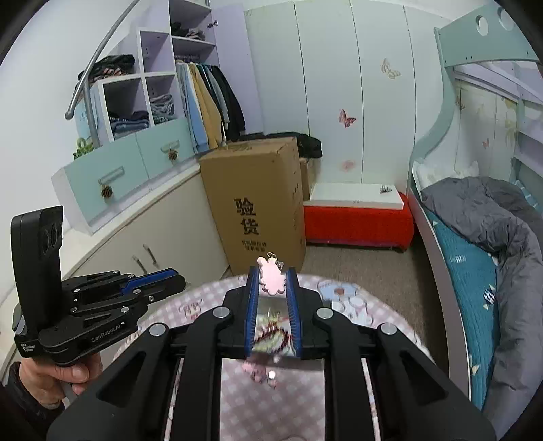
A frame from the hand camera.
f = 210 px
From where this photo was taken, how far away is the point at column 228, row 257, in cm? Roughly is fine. About 130cm.
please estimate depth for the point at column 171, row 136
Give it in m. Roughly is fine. About 0.92m.
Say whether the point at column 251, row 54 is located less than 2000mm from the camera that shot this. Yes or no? Yes.
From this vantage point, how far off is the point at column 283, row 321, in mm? About 321mm.
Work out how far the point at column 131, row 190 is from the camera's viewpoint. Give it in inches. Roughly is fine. About 30in.
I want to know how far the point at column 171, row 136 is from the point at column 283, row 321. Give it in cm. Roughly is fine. About 100cm.
